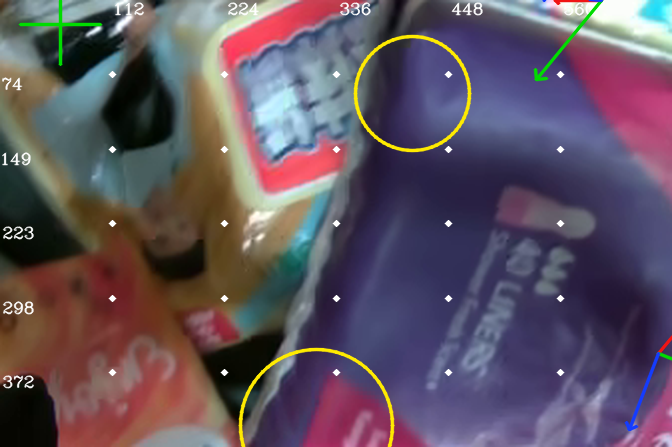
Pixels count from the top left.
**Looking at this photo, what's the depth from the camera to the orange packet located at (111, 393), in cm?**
15.1 centimeters

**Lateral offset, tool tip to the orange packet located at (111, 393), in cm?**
left 6.3 centimeters

